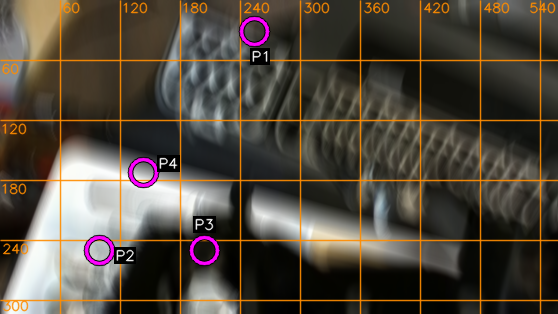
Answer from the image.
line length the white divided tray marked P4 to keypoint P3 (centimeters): 25.7
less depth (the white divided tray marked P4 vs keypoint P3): keypoint P3
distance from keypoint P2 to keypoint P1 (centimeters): 27.4
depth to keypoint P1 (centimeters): 24.7
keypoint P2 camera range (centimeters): 33.5
